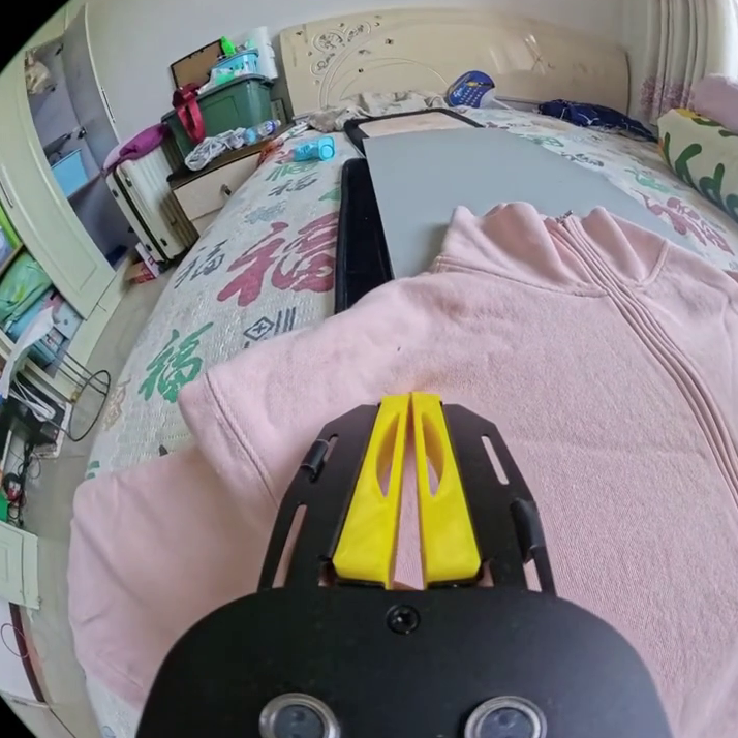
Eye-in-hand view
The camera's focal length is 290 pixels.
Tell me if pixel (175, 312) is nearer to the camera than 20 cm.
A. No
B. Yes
A.
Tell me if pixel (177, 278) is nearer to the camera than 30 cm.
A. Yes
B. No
B.
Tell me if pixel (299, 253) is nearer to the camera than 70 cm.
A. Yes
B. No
A.
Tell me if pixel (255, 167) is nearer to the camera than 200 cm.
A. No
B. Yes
B.
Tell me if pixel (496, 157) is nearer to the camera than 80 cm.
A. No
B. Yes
B.
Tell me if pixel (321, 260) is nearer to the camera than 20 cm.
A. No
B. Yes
A.
